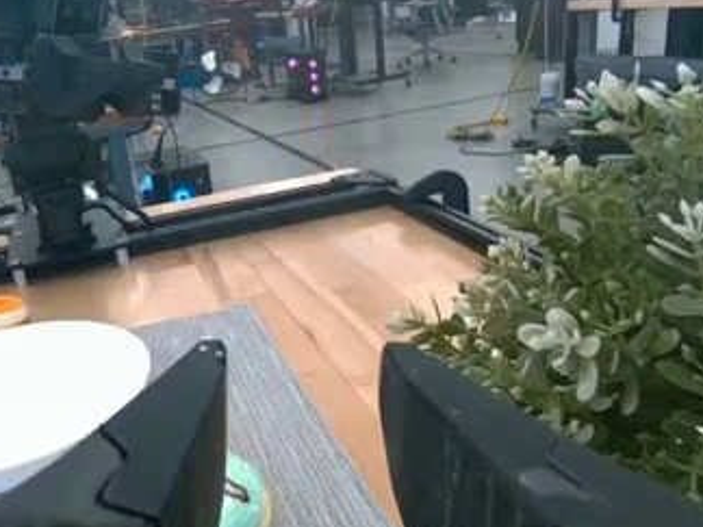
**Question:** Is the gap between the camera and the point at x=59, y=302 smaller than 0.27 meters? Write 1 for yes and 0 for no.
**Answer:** 0

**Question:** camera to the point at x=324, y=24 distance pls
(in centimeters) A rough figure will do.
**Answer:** 440

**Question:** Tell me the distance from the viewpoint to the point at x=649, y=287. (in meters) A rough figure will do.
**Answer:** 0.16

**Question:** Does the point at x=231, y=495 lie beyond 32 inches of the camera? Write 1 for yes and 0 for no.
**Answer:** 0

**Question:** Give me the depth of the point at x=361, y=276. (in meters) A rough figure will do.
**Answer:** 0.65

